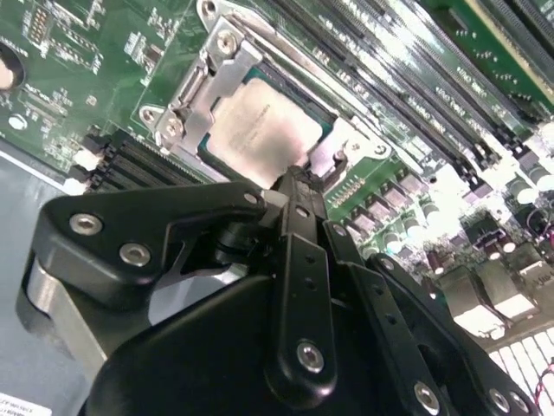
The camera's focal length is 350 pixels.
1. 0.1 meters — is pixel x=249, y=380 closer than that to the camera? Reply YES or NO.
YES
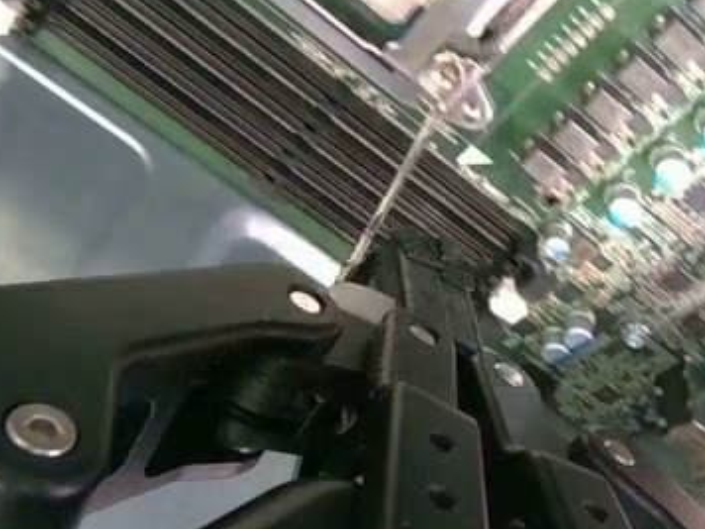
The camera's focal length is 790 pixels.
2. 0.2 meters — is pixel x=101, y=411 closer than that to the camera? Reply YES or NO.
YES
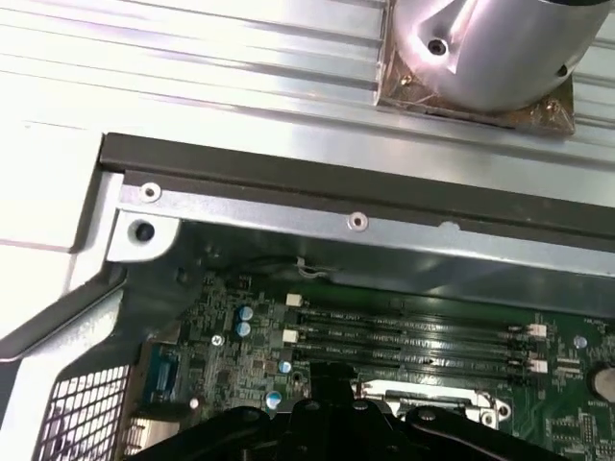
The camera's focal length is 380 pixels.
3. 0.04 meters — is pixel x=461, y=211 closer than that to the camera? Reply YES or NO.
NO
